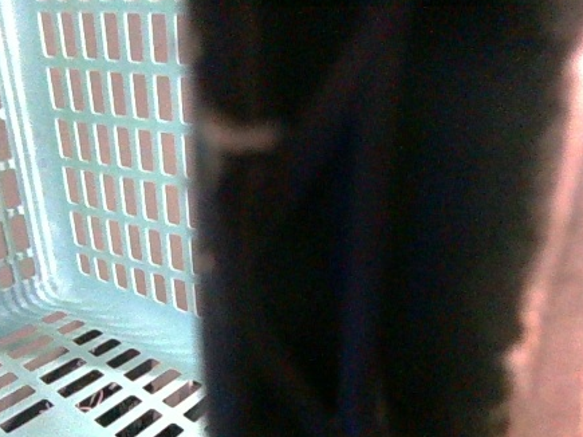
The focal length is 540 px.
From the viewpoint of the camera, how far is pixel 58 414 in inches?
9.68

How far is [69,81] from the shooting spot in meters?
0.30

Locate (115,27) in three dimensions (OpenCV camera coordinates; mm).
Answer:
(-85, -93, 273)

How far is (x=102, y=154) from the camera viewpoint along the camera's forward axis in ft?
0.98

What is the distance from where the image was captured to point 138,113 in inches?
10.96

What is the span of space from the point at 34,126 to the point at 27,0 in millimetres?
65

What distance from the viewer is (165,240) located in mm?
296

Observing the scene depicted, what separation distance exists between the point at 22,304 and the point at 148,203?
0.12 m

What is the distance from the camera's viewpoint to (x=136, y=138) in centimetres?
28.5

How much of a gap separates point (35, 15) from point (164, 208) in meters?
0.12

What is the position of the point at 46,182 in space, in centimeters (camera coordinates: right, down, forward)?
(-14.6, -2.1, 32.6)

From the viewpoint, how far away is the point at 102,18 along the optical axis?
0.27 meters

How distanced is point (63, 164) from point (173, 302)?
0.10 metres

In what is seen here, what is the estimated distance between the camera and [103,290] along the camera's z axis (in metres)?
0.33

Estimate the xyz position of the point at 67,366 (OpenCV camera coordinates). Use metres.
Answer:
(-0.116, 0.077, 0.276)

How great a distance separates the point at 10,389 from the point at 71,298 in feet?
0.27

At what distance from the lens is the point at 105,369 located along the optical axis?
276 millimetres

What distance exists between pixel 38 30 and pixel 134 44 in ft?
0.20
